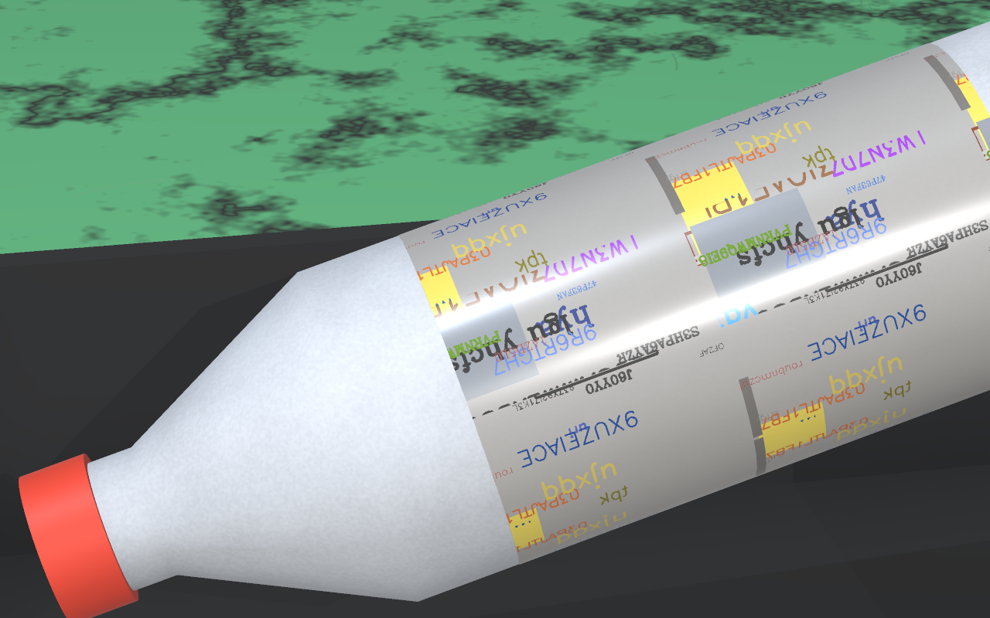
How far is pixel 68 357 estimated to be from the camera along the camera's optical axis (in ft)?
2.103

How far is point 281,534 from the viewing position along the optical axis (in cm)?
52.1

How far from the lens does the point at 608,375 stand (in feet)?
1.681

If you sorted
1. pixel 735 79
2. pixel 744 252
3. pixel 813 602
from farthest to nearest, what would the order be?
pixel 735 79
pixel 813 602
pixel 744 252

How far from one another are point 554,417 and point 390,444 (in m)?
0.030

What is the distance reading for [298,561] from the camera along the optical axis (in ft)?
1.722

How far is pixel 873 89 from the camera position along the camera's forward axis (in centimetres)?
53.2

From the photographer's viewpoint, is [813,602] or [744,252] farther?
[813,602]

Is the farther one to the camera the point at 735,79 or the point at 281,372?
the point at 735,79

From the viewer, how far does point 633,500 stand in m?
0.528

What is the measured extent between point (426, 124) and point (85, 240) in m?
0.144

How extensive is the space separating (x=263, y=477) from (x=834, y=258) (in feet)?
0.367

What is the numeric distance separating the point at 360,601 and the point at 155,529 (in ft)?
0.370

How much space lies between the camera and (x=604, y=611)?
626 millimetres

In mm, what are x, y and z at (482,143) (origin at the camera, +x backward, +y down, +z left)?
(-931, -55, 4)

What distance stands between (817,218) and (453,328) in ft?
0.228

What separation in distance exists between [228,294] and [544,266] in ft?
0.468

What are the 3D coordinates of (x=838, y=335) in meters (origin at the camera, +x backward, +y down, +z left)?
(-0.517, 0.005, -0.063)

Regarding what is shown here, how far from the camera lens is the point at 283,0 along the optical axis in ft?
3.583

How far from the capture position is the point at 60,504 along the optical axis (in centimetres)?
52.7

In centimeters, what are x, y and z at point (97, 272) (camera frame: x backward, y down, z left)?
(-63.4, -0.8, 8.9)

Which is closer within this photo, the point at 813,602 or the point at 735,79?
the point at 813,602

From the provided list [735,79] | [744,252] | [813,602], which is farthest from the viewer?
[735,79]
